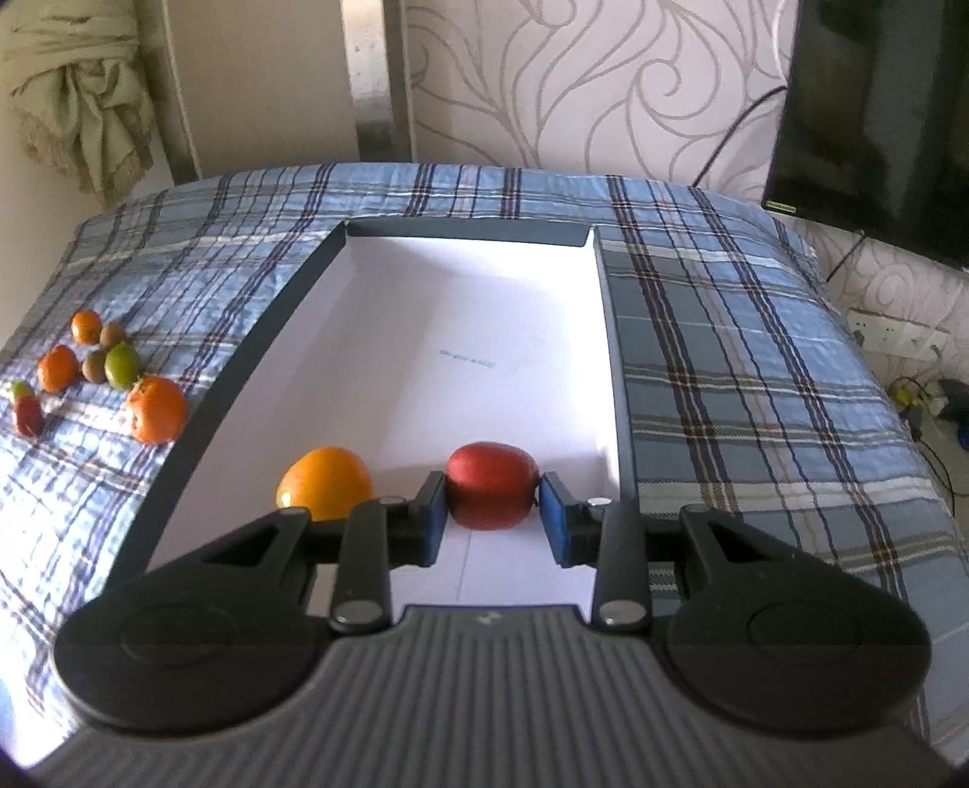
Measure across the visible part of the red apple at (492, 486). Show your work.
Real size ~ 2.8 cm
Endpoints: (492, 442), (492, 529)
Size in pixels = 529 - 442 = 87 px
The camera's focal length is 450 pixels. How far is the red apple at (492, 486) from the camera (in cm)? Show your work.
Distance from the camera = focal length * real size / size in pixels = 450 * 2.8 / 87 = 14.5 cm
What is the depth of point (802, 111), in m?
0.356
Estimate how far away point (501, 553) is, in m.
0.161
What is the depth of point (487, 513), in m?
0.135
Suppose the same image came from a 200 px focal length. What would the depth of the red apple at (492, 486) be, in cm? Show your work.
Distance from the camera = focal length * real size / size in pixels = 200 * 2.8 / 87 = 6.4 cm
